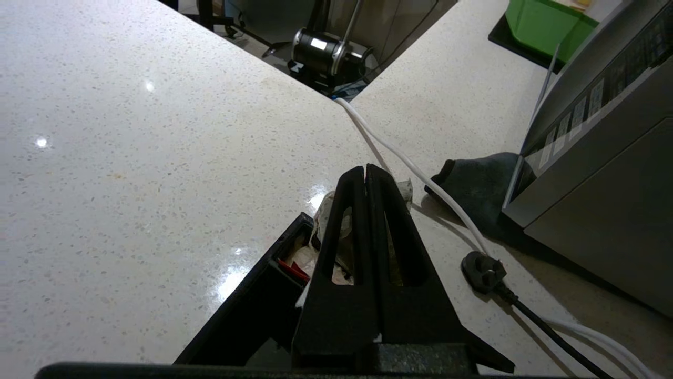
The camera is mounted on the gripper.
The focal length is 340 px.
depth from camera for the black plug @ (483, 270)
[meters]
Answer:
0.321 m.
Estimate the extra distance from the camera to pixel (151, 93) compared with pixel (602, 39). [meters]
Answer:
0.095 m.
Determine whether pixel (614, 309) is located at a distance greater than 0.2 m from the camera.
Answer:
Yes.
Work out how far the black plug @ (483, 270) is from pixel (614, 309). [meters]
Answer:
0.146 m.
